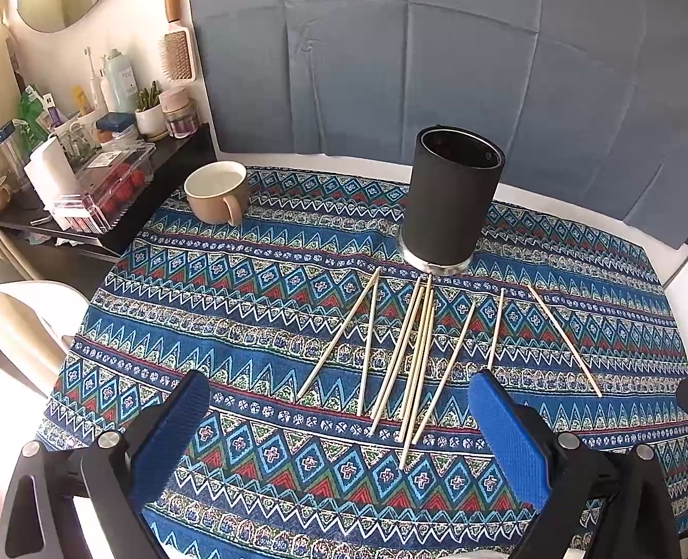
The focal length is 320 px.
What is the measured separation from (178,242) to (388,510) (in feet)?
1.475

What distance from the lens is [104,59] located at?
400mm

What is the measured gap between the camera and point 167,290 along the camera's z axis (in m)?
0.388

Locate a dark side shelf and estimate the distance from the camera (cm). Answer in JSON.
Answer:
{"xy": [168, 166], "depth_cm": 49.1}

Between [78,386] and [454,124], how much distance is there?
69.1 cm

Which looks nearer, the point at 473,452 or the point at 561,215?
the point at 473,452

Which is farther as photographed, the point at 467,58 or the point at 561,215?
the point at 561,215

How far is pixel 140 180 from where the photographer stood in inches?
16.61

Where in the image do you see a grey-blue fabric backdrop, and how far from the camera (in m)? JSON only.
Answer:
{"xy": [443, 48], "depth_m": 0.382}

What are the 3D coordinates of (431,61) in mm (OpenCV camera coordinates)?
(139, -340, 404)

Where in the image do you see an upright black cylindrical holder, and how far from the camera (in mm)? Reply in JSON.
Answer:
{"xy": [450, 204], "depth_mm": 336}

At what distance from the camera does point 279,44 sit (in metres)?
0.425

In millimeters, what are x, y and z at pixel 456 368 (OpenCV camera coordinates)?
(124, 98, 331)

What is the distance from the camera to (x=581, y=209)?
0.525m

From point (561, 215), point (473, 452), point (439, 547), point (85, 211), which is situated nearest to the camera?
point (439, 547)

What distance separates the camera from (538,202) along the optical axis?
0.529 meters

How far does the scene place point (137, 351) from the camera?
329 millimetres

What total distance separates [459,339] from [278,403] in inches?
8.35

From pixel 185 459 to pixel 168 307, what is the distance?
0.196m

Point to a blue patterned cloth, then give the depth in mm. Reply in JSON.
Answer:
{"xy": [260, 319], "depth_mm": 367}

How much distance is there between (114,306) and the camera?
0.368 m

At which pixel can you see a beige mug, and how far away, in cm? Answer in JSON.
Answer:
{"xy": [219, 199], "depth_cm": 41.3}
